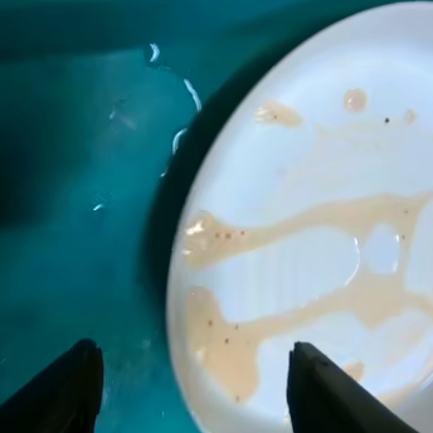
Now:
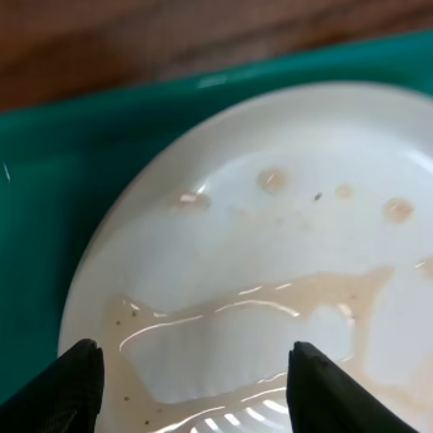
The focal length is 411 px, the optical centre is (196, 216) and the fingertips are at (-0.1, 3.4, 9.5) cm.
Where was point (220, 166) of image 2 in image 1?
[312, 82]
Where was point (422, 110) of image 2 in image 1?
out of view
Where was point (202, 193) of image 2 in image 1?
[295, 109]
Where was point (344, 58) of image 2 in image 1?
out of view
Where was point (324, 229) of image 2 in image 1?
[388, 152]
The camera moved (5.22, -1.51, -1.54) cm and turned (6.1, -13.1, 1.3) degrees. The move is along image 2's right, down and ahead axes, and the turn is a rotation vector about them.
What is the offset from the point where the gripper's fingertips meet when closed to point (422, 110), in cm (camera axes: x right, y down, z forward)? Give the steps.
Match in image 1: out of view, so can't triangulate
Depth by eye ≈ 14.2 cm
Right of the camera = (x - centre x) · depth / focal length = (422 - 196) · 14.2 / 411 = 7.8 cm
Down from the camera = (y - centre y) · depth / focal length = (110 - 216) · 14.2 / 411 = -3.7 cm
Offset = (right, down, depth) - fingertips = (7.8, -3.7, 14.2) - (-0.1, 3.4, 9.5) = (7.9, -7.1, 4.7) cm
Between the fingers? no
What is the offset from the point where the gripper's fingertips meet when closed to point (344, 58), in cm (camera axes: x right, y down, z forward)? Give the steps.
Match in image 1: out of view, so can't triangulate
Depth by eye ≈ 13.8 cm
Right of the camera = (x - centre x) · depth / focal length = (344 - 196) · 13.8 / 411 = 5.0 cm
Down from the camera = (y - centre y) · depth / focal length = (58 - 216) · 13.8 / 411 = -5.3 cm
Offset = (right, down, depth) - fingertips = (5.0, -5.3, 13.8) - (-0.1, 3.4, 9.5) = (5.1, -8.7, 4.3) cm
Between the fingers? no
